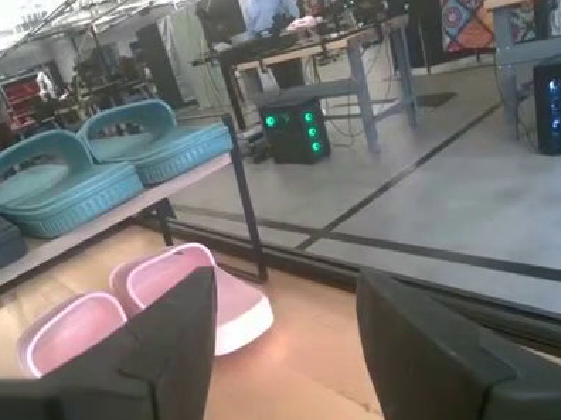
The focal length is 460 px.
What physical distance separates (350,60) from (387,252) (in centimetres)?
210.1

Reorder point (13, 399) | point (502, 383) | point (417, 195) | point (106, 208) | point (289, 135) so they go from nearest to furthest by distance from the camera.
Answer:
point (13, 399) → point (502, 383) → point (106, 208) → point (417, 195) → point (289, 135)

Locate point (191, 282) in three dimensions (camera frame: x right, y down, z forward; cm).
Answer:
(-1.9, 1.5, 9.7)

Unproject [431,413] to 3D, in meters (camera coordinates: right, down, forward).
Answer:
(0.025, 0.033, 0.076)

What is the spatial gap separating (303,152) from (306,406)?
12.058ft

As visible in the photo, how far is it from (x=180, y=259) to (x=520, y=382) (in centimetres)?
46.0

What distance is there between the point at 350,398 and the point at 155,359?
26.9 cm

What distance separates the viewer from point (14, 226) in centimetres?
30.2

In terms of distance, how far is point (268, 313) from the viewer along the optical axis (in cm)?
40.5

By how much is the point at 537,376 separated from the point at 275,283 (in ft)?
1.370

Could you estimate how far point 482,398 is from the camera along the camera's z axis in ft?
0.210

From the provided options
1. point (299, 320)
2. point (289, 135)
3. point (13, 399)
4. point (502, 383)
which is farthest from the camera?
point (289, 135)

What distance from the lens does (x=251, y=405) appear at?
1.066ft

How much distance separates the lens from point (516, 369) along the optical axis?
6.7cm

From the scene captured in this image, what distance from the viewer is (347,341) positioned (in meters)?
0.361

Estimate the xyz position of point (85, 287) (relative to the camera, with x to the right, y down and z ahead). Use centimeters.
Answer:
(-26.8, 10.7, 61.0)

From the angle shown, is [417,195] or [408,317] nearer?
[408,317]

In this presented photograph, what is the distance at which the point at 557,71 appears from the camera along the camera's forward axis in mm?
2758

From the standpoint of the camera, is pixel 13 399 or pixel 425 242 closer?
pixel 13 399

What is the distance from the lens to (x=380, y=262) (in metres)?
2.225

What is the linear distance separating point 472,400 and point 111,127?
451 millimetres

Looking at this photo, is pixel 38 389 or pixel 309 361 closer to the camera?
pixel 38 389

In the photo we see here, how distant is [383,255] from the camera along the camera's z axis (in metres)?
2.273
